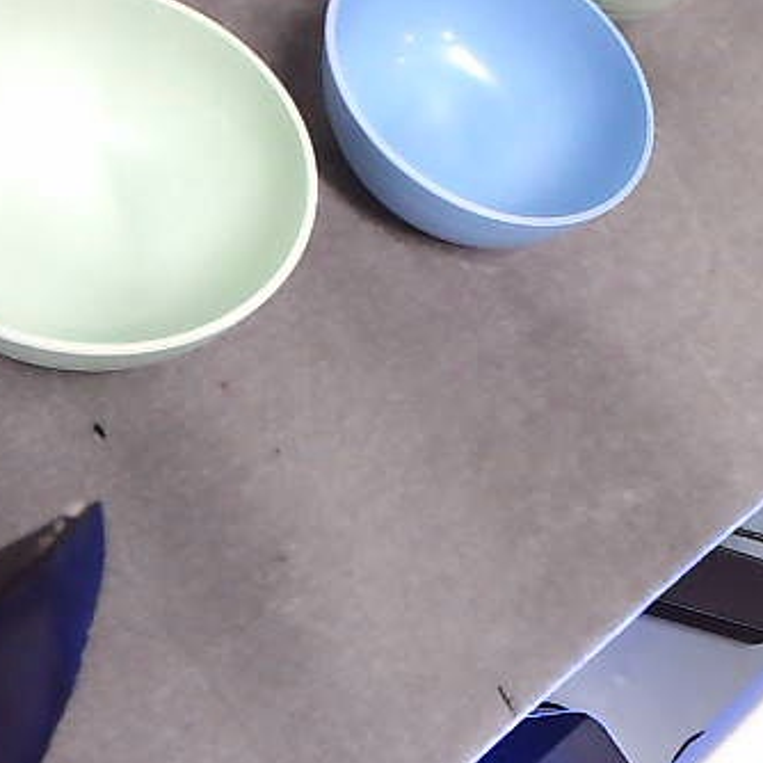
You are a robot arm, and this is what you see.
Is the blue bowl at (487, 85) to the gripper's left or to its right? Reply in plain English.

In this image, the blue bowl at (487, 85) sits on the gripper's right.

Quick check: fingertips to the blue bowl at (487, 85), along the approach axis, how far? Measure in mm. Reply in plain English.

Only counting the approach direction, the blue bowl at (487, 85) is forward of the fingertip plane by 348 mm.

